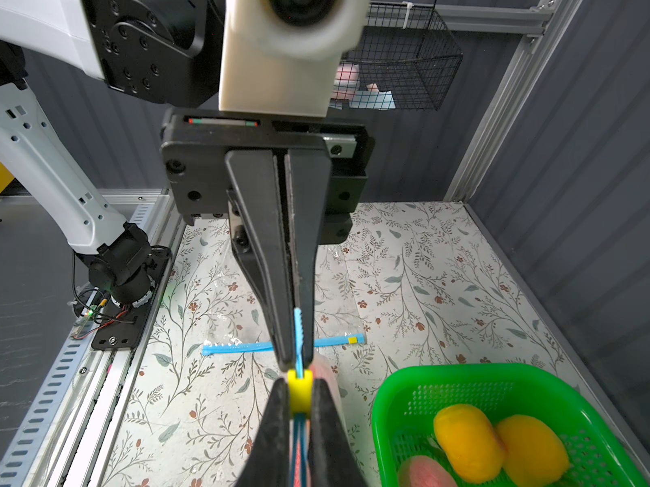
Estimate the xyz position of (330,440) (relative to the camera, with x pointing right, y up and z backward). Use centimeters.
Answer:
(0.1, -4.5, -6.8)

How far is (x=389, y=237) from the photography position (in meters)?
0.651

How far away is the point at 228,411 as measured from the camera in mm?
384

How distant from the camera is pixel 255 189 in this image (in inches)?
4.09

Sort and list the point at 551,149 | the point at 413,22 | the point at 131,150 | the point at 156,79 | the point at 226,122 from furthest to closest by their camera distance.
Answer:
the point at 131,150 > the point at 551,149 > the point at 413,22 > the point at 156,79 > the point at 226,122

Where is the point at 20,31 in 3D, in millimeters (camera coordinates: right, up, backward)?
(-199, 130, -159)

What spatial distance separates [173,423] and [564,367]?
24.10 inches

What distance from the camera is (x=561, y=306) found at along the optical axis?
54.6 cm

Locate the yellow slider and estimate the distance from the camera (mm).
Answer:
(300, 397), 85 mm

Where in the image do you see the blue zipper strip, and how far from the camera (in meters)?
[297,332], 0.095 meters

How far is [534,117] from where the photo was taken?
592 millimetres

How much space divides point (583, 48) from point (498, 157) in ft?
0.737

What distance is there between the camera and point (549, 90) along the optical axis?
56.0cm

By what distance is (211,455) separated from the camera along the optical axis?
0.350 m

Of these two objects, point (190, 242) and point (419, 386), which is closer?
point (419, 386)

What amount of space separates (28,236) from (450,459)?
2.834 ft

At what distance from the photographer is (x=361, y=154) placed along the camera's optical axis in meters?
0.141

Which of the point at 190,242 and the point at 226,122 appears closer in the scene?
the point at 226,122

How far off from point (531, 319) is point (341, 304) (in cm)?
35.1
